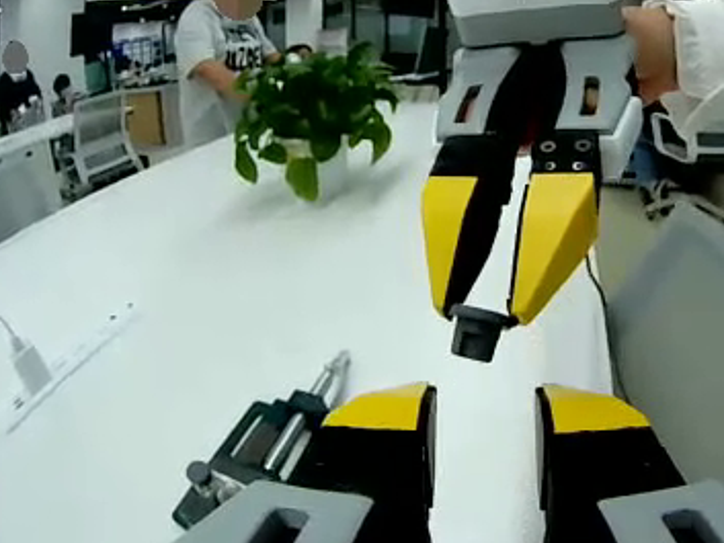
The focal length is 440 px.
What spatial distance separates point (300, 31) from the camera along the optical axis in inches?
201.24

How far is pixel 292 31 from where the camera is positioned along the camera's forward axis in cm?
511.5

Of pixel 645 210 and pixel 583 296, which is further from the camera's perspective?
pixel 645 210

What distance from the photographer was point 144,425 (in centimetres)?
37.6

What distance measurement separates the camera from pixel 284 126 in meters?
0.750

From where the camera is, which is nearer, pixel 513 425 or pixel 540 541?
pixel 540 541

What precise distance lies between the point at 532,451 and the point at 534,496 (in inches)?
1.82

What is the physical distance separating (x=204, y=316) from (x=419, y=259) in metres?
0.314

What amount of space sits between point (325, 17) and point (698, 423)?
583.8 cm

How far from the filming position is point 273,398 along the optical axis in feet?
1.347

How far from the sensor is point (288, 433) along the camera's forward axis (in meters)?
0.325

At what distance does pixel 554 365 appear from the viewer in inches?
15.91

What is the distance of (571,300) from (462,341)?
17.21 inches

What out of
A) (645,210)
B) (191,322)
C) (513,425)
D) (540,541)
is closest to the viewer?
(540,541)

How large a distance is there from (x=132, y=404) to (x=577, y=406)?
44.6 centimetres

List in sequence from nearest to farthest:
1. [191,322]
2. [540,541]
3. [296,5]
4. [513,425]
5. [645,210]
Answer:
[540,541] < [513,425] < [191,322] < [645,210] < [296,5]

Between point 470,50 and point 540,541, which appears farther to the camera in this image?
point 540,541

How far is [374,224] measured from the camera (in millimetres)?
743

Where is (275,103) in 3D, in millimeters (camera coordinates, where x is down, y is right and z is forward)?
(-297, -170, 744)

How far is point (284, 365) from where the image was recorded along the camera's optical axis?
0.450 m

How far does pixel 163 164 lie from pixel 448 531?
123.7 centimetres

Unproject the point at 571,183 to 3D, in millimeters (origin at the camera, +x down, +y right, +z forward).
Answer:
(-27, 64, 120)

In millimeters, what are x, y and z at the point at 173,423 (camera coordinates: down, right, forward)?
(151, -192, 381)
